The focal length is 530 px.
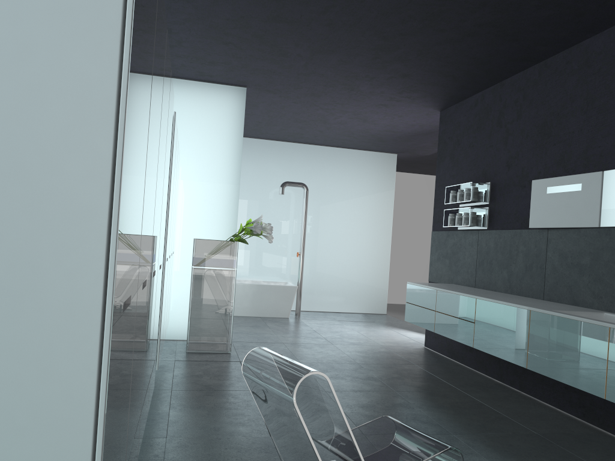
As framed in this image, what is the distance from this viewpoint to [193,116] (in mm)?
7721

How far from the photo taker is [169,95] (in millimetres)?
3384

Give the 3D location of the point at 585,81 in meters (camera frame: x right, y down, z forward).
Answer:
(2.81, -1.63, 5.39)

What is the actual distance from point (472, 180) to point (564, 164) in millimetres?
1850

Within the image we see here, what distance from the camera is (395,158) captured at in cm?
1248

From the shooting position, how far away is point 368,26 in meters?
5.46

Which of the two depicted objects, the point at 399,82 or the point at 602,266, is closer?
the point at 602,266

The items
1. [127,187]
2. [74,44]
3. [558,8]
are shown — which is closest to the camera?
[74,44]

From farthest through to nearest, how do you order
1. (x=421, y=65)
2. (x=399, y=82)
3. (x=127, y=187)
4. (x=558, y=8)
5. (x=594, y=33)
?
1. (x=399, y=82)
2. (x=421, y=65)
3. (x=594, y=33)
4. (x=558, y=8)
5. (x=127, y=187)

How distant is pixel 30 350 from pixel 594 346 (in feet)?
13.1

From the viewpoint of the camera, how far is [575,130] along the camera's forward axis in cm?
548

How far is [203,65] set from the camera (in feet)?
23.1

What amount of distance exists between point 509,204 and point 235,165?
384cm

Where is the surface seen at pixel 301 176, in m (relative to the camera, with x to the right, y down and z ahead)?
(-0.14, -1.49, 11.99)

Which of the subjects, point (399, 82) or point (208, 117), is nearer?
point (399, 82)

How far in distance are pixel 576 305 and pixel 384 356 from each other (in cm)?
294

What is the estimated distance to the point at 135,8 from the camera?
140 cm

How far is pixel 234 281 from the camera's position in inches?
279

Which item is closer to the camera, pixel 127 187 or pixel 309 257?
pixel 127 187

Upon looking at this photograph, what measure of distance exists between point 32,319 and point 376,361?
624cm

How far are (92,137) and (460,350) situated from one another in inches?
271

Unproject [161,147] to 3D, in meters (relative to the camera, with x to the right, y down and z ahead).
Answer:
(-0.80, -0.52, 2.94)

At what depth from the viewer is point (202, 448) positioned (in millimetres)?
3837
